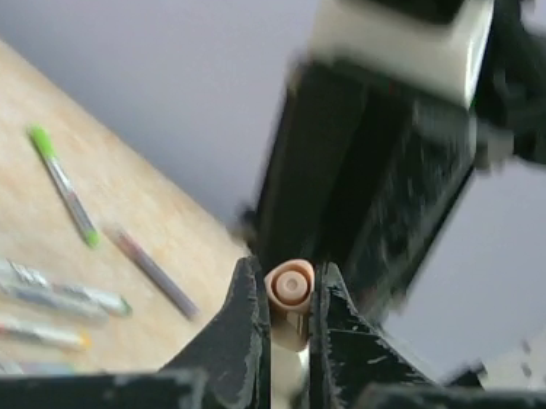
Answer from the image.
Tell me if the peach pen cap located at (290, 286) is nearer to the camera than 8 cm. no
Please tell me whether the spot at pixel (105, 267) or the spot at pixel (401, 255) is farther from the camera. the spot at pixel (105, 267)
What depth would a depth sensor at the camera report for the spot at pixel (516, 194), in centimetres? about 71.5 cm
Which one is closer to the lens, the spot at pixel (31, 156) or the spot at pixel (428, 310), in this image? the spot at pixel (31, 156)
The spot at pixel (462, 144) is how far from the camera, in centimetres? about 17.8 cm
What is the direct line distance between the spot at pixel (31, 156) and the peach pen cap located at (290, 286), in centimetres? about 46.8 cm
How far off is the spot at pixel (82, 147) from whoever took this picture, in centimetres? about 59.9 cm
